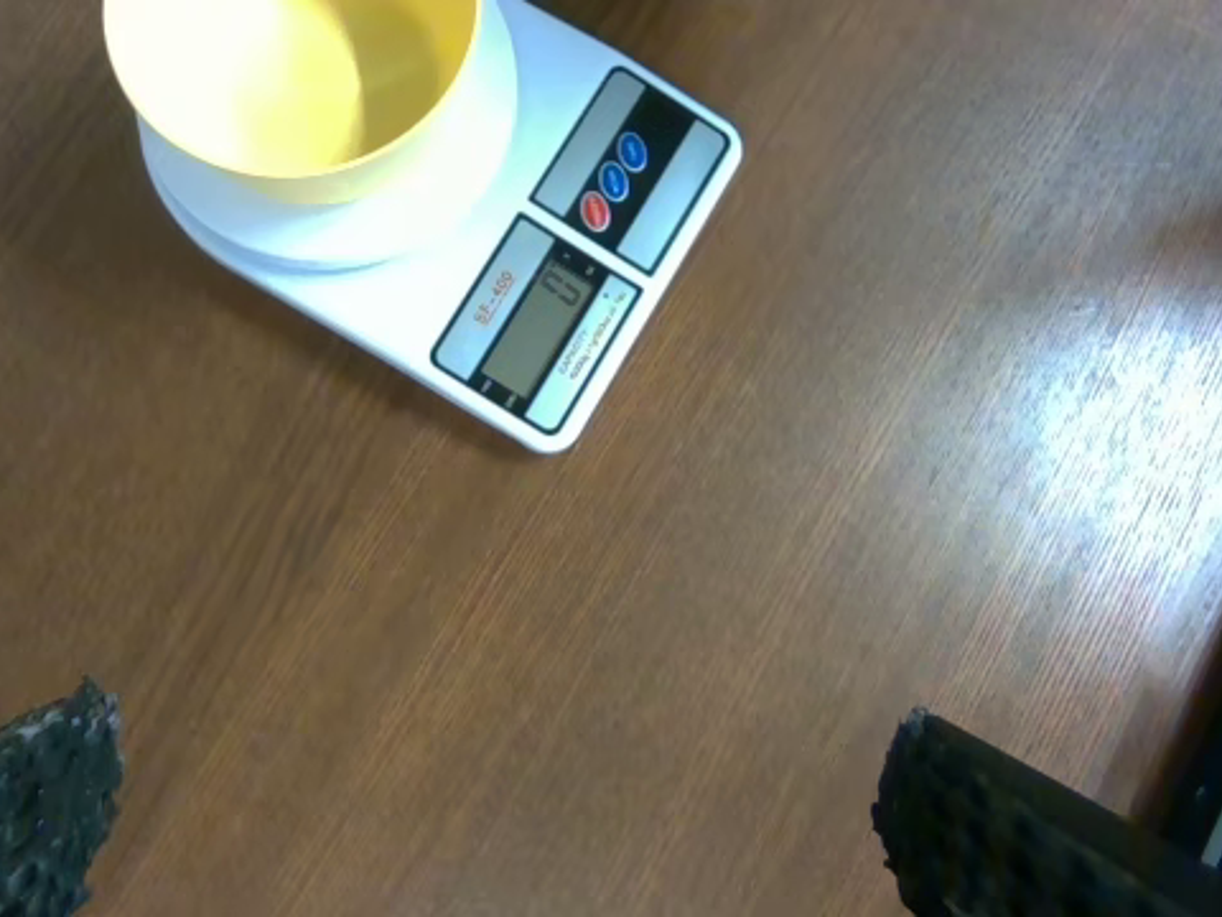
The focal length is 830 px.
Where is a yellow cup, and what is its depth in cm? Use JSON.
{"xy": [294, 90], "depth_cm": 30.1}
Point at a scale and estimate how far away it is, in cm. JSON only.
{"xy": [487, 271], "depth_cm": 31.0}
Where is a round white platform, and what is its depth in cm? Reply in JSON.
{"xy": [339, 238], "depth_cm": 29.8}
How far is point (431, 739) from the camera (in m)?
0.304
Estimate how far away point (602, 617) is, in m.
0.312
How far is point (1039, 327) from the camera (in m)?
0.331
